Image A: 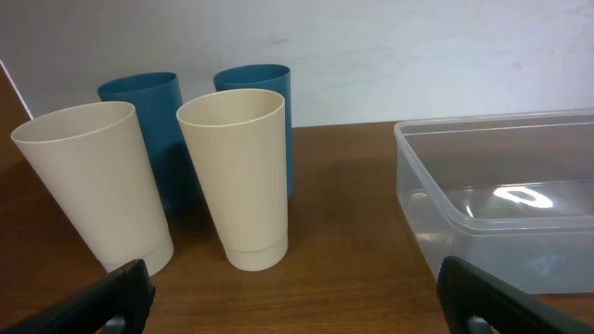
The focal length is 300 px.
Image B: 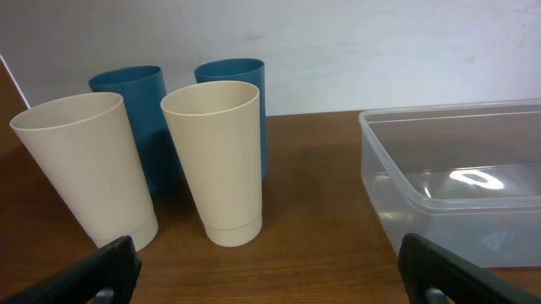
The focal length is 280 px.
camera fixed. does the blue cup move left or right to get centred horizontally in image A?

right

